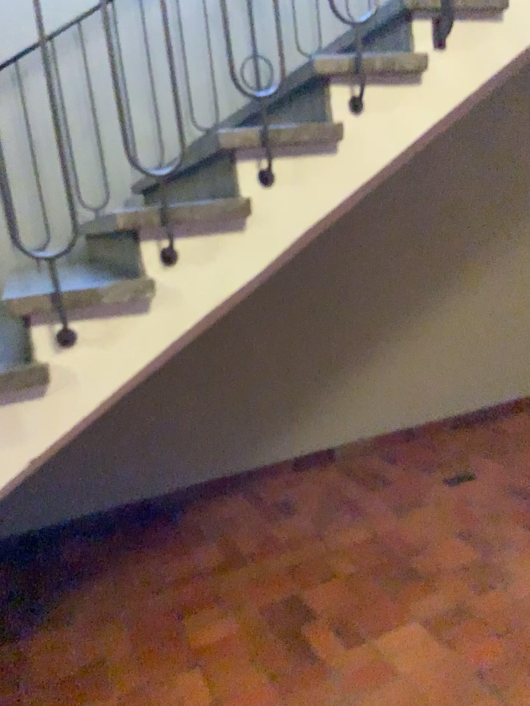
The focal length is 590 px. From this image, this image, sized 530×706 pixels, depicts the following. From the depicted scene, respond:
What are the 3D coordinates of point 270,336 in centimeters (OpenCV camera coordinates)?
(4, -5, 358)

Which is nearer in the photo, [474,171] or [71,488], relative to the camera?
[71,488]

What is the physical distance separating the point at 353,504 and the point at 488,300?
1820 millimetres

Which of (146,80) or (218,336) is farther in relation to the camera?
(218,336)

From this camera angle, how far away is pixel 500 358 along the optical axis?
425 centimetres

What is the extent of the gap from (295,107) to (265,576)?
199 centimetres

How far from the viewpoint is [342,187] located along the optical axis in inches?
66.5

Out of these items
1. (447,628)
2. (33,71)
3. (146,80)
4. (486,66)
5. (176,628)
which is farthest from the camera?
(146,80)

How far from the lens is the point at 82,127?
9.77 feet

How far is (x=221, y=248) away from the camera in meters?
1.60

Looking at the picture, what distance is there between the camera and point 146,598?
2627 mm

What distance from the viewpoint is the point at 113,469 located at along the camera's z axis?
3352mm

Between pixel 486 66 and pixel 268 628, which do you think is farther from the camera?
pixel 268 628

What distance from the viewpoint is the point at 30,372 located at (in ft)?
4.81

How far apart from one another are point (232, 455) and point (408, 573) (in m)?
1.35

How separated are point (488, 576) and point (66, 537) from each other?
2133 millimetres

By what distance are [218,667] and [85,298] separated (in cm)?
149

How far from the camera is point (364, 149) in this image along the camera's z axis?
1708 millimetres

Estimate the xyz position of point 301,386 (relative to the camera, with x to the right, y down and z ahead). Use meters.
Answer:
(0.23, 0.25, 3.70)

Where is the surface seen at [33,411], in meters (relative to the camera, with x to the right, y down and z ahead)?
(-0.58, 0.16, 1.49)

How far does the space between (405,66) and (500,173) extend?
2.55 meters

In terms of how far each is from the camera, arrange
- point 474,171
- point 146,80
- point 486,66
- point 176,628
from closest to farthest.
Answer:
1. point 486,66
2. point 176,628
3. point 146,80
4. point 474,171

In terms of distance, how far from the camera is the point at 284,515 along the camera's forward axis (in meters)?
3.23
